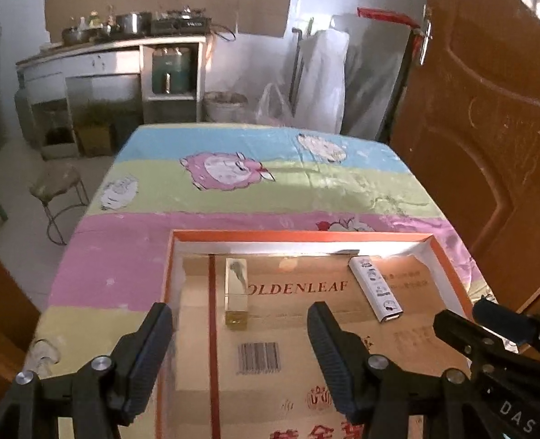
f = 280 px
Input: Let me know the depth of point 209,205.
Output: 32.8 cm.
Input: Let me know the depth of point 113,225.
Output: 27.6 cm.
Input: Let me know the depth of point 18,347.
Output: 14.1 cm.
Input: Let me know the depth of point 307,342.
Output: 21.0 cm.
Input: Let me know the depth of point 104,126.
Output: 144.3 cm.
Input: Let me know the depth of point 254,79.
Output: 181.6 cm.
